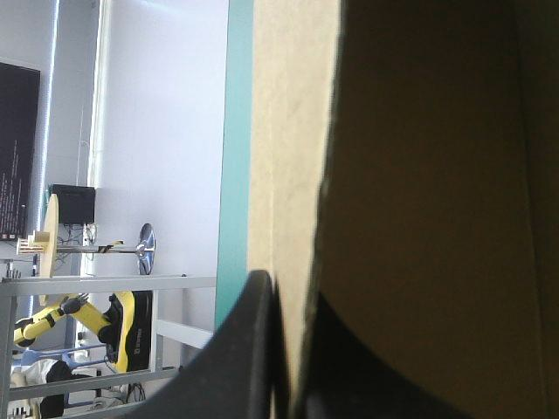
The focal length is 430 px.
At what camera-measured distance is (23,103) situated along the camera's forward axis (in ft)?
12.409

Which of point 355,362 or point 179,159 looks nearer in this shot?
point 355,362

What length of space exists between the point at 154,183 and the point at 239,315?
9.798ft

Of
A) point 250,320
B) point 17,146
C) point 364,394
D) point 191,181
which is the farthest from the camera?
point 17,146

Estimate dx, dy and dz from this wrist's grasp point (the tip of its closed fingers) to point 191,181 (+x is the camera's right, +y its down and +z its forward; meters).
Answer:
(-0.489, -0.071, 2.378)

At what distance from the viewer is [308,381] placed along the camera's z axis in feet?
0.223

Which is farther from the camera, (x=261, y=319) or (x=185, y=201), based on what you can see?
(x=185, y=201)

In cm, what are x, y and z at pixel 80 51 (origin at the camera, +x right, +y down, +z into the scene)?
(-182.7, -128.6, 408.6)

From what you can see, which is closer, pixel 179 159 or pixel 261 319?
pixel 261 319

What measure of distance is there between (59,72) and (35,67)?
0.194m

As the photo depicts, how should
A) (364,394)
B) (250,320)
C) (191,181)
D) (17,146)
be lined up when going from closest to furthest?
(364,394), (250,320), (191,181), (17,146)

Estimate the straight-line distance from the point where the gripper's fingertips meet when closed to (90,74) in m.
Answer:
4.503

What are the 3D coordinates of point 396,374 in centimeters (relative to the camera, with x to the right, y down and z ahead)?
(1.9, 3.0, 6.9)

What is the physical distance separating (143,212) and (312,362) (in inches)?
123.94

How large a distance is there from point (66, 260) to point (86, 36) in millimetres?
2131

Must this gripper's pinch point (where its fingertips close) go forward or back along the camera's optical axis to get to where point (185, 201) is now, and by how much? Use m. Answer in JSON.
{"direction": "forward", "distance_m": 2.416}

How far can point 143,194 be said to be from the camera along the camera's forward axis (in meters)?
3.111

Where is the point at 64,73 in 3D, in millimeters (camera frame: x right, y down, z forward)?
(-1934, -1047, 3986)

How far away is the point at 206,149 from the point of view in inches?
93.84

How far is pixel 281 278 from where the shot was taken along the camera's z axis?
0.092 m

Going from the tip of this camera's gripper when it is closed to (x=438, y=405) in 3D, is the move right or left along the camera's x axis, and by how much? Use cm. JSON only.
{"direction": "right", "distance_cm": 2.1}

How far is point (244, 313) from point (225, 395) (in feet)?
0.092

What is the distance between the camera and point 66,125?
155.82 inches

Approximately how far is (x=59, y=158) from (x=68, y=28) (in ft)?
4.016

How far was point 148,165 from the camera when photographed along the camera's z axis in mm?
3072

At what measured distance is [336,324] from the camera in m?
0.087

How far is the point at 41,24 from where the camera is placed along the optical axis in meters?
3.916
